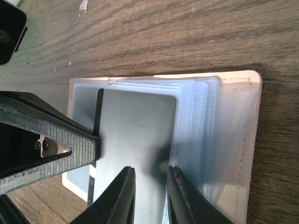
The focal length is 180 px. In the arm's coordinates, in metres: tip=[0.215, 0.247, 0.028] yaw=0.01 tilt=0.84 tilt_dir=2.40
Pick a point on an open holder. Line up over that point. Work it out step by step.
Open holder: at (243, 140)
Spot straight below the gripper: (159, 175)
Gap right in the picture ≈ 0.042 m
Gap up in the picture ≈ 0.021 m
Picture right, in the arm's axes = (cos(yaw), sin(yaw)) = (cos(0.01), sin(0.01)) = (1.000, 0.010)
Picture up, in the arm's axes = (-sin(yaw), cos(yaw)) = (-0.010, 1.000)
Move = gap right × picture right + gap up × picture up = 0.042 × (1.000, 0.010) + 0.021 × (-0.010, 1.000) = (0.042, 0.021) m
Target = tip + move = (0.215, 0.247) + (0.042, 0.021) = (0.257, 0.268) m
Distance to move = √(0.042² + 0.021²) = 0.047 m
Lined up already (within 0.02 m)? 0.047 ≥ 0.02, so no
